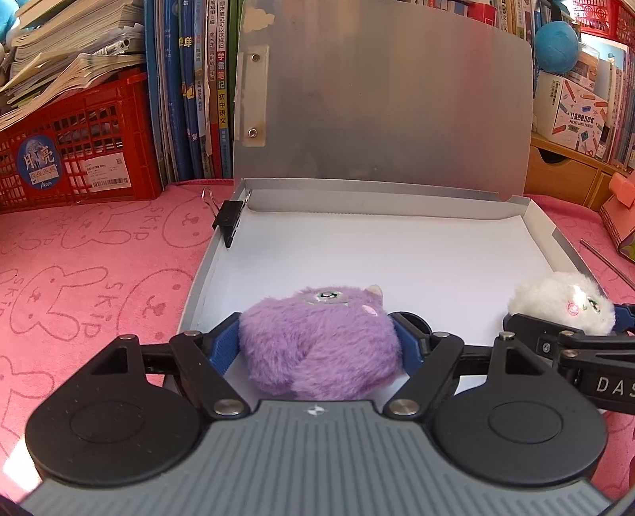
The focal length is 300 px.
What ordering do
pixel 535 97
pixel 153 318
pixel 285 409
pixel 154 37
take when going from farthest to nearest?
1. pixel 535 97
2. pixel 154 37
3. pixel 153 318
4. pixel 285 409

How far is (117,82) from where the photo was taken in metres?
0.200

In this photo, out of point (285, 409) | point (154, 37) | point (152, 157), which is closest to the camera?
point (285, 409)

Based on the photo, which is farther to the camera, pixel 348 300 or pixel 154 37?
pixel 154 37

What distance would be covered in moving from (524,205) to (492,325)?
0.168m

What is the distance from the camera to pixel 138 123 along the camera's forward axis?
0.791ft

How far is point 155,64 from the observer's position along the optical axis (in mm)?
217

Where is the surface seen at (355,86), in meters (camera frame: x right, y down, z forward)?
(0.035, -0.153, 0.247)

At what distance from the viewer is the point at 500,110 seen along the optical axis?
247mm

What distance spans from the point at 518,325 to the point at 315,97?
24.7cm

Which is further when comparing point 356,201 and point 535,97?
point 535,97

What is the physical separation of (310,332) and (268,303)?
0.029 meters

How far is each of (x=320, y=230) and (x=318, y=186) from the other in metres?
0.040

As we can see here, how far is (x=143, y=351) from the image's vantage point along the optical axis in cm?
8.4

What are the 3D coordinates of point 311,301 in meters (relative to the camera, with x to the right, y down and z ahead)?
(-0.003, 0.024, 0.137)

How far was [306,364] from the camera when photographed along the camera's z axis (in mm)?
112

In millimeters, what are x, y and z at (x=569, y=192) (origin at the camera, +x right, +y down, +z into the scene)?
(377, -86, 318)

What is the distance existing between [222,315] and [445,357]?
12.9cm

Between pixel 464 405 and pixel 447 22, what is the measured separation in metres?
0.325

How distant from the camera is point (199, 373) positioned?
7.3cm

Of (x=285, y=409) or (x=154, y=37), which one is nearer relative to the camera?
(x=285, y=409)

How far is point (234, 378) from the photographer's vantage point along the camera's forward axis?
5.37 inches

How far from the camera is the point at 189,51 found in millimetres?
216
